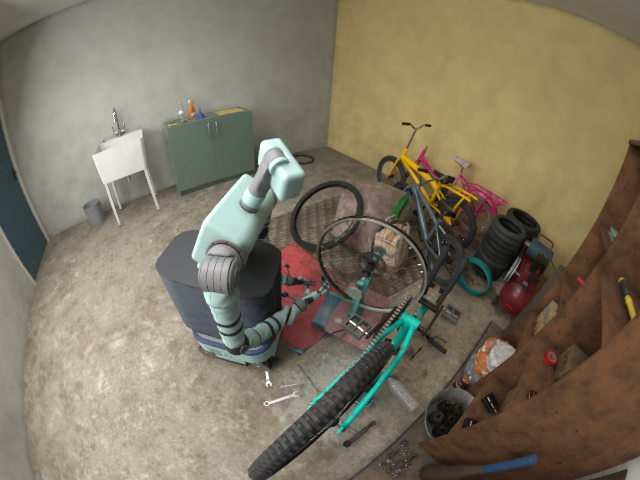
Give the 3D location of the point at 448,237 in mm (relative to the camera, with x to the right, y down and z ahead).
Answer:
(951, -19, 1675)

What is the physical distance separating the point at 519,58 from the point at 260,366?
126.56 inches

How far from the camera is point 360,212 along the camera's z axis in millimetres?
1881

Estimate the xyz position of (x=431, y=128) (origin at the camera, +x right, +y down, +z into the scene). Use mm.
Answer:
(1299, -1299, 2500)

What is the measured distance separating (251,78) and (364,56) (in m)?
1.56

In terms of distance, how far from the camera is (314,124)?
145.81 inches

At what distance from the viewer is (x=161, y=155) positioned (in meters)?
2.52

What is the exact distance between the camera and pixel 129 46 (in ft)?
4.95

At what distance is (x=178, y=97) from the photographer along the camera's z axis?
225.4 centimetres

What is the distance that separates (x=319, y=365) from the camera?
4.213ft

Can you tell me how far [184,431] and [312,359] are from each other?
84.3 centimetres

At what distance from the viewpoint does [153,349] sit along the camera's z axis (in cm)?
121.1

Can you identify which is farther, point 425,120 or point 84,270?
point 425,120

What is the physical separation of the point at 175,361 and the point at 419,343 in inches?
59.48

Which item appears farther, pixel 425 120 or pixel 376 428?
pixel 425 120

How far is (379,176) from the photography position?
113.64 inches

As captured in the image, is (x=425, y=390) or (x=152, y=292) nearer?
(x=425, y=390)

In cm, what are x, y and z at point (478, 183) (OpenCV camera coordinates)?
(173.1, -61.7, 229.1)

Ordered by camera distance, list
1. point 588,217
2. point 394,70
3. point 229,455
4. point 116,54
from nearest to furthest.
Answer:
1. point 229,455
2. point 588,217
3. point 116,54
4. point 394,70

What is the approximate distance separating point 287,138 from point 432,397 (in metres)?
3.64

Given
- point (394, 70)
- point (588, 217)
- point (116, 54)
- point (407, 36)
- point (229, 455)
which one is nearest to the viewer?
point (229, 455)

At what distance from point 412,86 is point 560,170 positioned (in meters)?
1.90

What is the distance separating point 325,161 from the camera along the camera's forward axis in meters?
3.56
